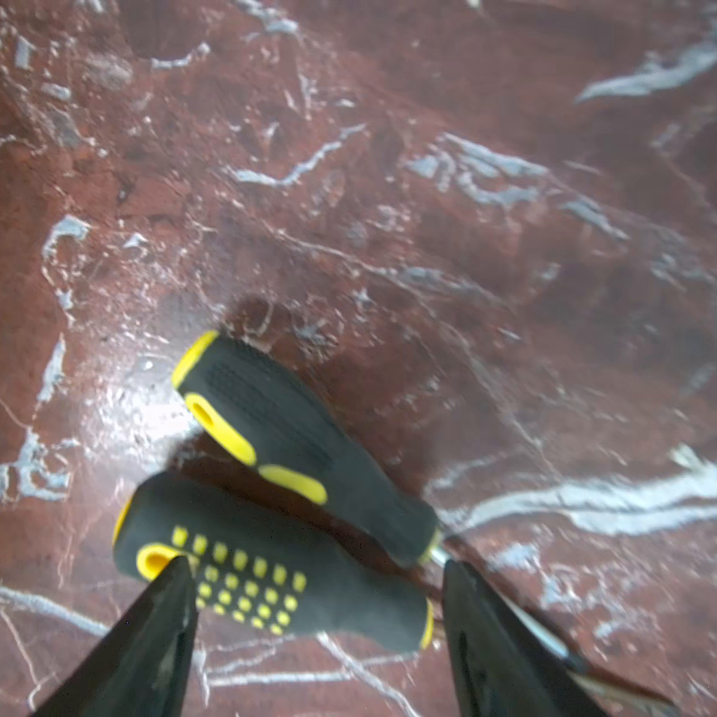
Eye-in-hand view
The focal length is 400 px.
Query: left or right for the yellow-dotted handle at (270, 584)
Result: left
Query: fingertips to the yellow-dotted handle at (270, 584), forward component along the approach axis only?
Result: 0.3 in
